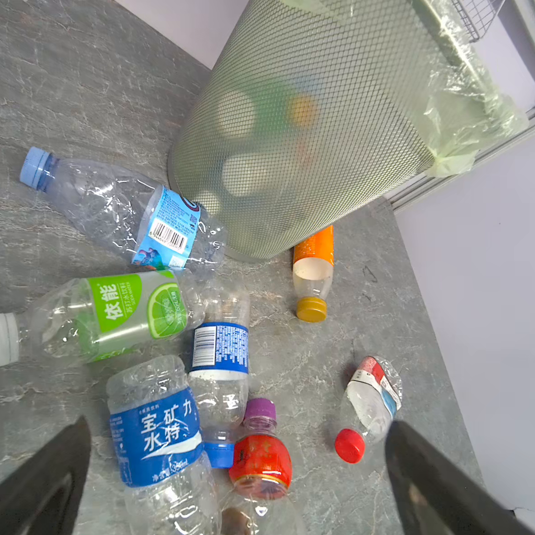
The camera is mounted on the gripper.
Query: Looking at the picture, would you say the orange bottle is left or right of the blue cap at x=37, y=157?
Result: right
Query: Does a forward move of 0.5 m take the gripper's fingertips past the orange bottle? (yes/no)
Result: yes
Query: With respect to the picture, does the blue cap at x=37, y=157 head down or up to reach the orange bottle?
Result: down
Query: would the orange bottle travel farther from the camera or closer to it on its way to the blue cap at x=37, y=157?
Result: closer
